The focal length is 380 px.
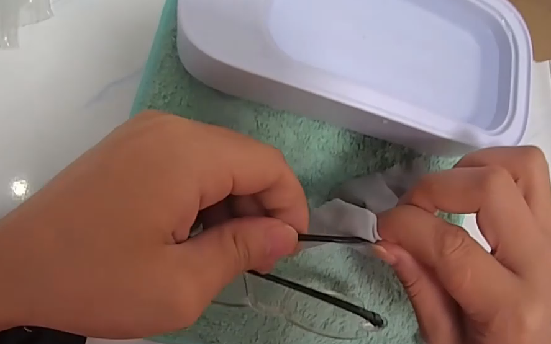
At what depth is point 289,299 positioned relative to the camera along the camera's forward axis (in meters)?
0.237

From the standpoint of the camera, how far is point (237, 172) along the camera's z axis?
0.447 feet

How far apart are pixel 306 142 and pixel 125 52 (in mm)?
124

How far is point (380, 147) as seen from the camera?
24.7 centimetres

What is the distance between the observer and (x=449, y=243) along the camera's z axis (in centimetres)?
14.1

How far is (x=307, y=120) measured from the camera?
0.770 ft

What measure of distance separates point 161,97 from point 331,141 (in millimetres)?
108

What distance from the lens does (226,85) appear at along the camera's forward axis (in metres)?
0.211

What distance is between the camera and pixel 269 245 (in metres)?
0.154

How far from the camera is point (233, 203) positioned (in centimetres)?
16.9

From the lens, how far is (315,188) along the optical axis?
0.775 feet

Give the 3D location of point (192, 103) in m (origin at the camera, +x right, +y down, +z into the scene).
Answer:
(-0.049, -0.041, 0.220)

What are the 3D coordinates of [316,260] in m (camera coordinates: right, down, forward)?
(0.027, 0.057, 0.240)

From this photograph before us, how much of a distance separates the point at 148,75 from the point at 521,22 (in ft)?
0.787

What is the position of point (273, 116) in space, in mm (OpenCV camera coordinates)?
(-1, -34, 231)
